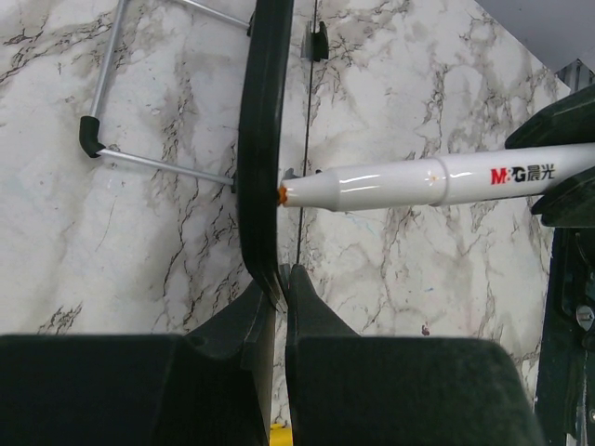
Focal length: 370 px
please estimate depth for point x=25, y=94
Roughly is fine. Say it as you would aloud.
twenty-three centimetres

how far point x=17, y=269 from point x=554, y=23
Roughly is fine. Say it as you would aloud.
sixty-nine centimetres

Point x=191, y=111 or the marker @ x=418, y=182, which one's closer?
the marker @ x=418, y=182

